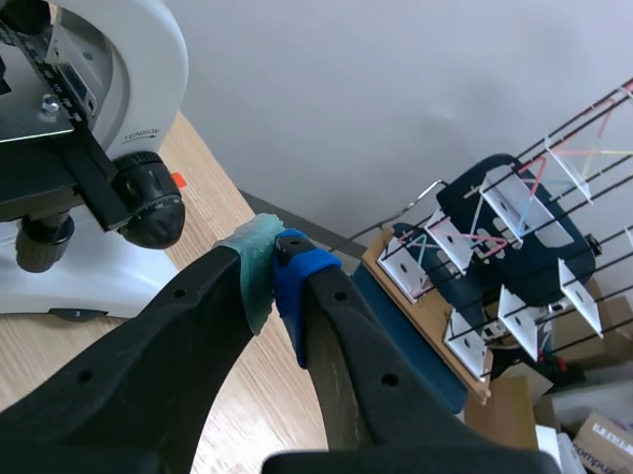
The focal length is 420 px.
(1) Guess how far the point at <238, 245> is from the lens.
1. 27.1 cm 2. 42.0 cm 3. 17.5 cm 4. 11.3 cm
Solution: 4.
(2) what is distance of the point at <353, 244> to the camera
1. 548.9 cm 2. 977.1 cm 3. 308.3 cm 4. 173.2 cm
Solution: 4.
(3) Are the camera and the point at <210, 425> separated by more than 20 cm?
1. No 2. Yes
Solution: 2.
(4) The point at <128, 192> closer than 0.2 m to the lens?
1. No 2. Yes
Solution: 1.
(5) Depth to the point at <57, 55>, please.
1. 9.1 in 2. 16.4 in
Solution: 1.
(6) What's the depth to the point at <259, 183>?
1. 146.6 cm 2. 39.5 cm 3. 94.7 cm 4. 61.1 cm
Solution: 1.
